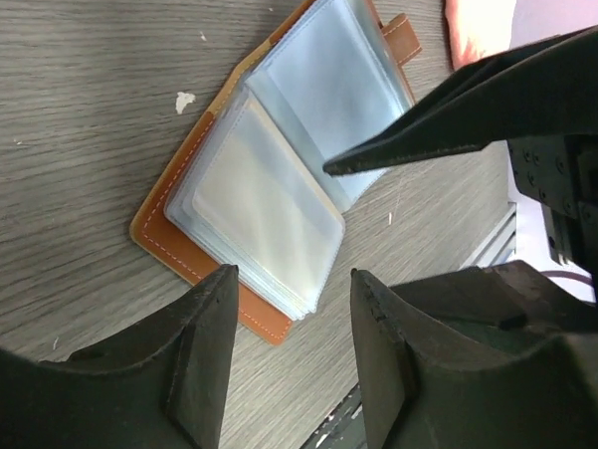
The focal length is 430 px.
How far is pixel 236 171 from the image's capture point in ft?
0.548

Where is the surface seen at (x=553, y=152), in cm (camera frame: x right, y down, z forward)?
(8.9, -2.5, 14.9)

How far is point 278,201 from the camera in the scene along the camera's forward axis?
187 mm

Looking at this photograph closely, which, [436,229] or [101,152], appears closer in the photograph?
[101,152]

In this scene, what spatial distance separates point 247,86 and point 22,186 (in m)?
0.089

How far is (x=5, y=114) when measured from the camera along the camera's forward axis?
117 millimetres

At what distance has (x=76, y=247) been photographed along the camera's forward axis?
0.441 feet

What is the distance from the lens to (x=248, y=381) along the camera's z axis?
0.202 meters

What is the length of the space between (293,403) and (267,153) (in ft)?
0.449

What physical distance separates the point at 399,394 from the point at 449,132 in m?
0.093

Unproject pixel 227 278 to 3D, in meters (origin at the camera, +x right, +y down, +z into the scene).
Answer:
(-0.022, 0.017, 0.133)

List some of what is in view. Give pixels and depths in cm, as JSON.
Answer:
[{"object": "card holder", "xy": [262, 198], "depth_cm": 17.9}]

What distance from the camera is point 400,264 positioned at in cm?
32.5

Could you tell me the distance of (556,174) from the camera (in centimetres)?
15.1

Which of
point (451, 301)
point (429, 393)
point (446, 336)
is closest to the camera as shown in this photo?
point (429, 393)

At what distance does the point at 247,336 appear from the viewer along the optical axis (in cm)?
19.9

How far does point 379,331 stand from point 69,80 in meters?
0.115
